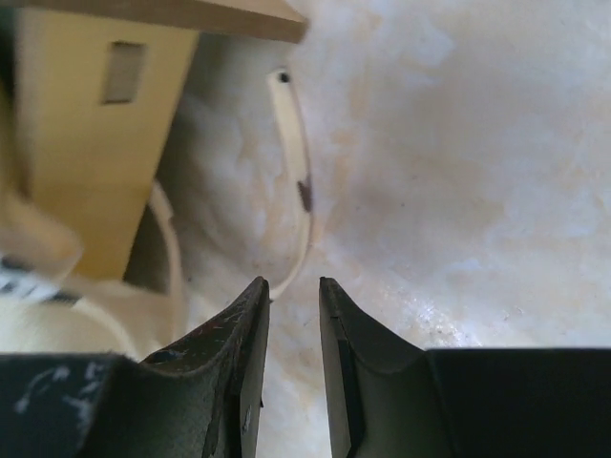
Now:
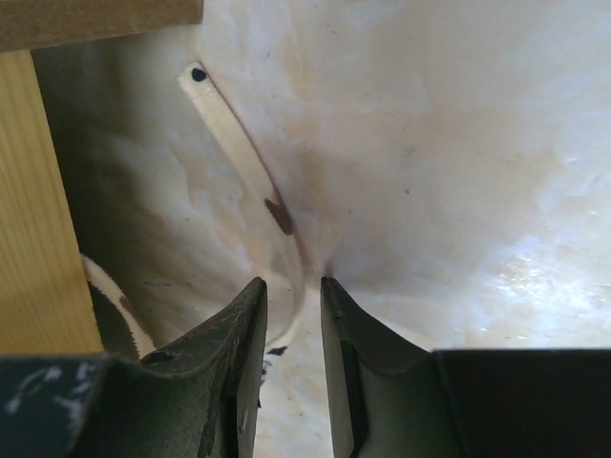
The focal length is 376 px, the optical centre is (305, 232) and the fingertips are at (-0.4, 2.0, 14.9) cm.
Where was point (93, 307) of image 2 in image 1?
[140, 219]
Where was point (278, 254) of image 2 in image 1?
[291, 226]
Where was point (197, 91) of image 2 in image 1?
[277, 88]
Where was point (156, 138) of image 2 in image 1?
[228, 110]
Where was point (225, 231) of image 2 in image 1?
[255, 196]
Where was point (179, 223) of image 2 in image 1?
[217, 179]
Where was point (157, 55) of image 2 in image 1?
[256, 54]
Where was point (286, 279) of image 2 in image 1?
[290, 249]
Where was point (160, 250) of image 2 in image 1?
[190, 195]
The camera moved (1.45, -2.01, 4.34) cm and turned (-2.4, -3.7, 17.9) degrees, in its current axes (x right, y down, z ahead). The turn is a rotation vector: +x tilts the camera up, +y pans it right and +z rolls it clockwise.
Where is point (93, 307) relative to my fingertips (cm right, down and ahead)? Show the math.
In image 1: (140, 219)
Lens distortion: small
With the camera's turn undone = (140, 219) rotated by (2.4, 3.7, -17.9) degrees = (169, 250)
Shift in x = 169 - 93 = 76 px
Pixels from centre = 169 - 305 = -136 px
Depth = (focal length · move right - pixels from centre · move ahead) / shift = (376 · 1.45 - (-136) · 4.34) / 76 = (545.2 - (-590.24)) / 76 = 1135.44 / 76 = 14.9 cm
Right of the camera ≈ -8.5 cm
Down from the camera ≈ 3.1 cm
From the fingertips = (right, down, depth) - fingertips = (-8.5, 3.1, 14.9) - (-0.4, 2.0, 14.9) = (-8.1, 1.1, 0.0) cm
Between the fingers? no
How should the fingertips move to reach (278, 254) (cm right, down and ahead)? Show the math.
In image 1: (291, 226)
Lens distortion: small
With the camera's turn undone = (291, 226) rotated by (2.4, 3.7, -17.9) degrees = (311, 211)
Shift in y = 211 - 254 = -43 px
Pixels from centre = 211 - 232 = -21 px
Depth = (focal length · move down - pixels from centre · move ahead) / shift = (376 · (-2.01) - (-21) · 4.34) / (-43) = (-755.76 - (-91.14)) / (-43) = -664.62 / (-43) = 15.5 cm
Right of the camera = (x - centre x) · depth / focal length = (278 - 305) · 15.5 / 376 = -1.1 cm
Down from the camera = (y - centre y) · depth / focal length = (254 - 232) · 15.5 / 376 = 0.9 cm
From the fingertips = (right, down, depth) - fingertips = (-1.1, 0.9, 15.5) - (-0.4, 2.0, 14.9) = (-0.7, -1.1, 0.6) cm
Between the fingers? maybe
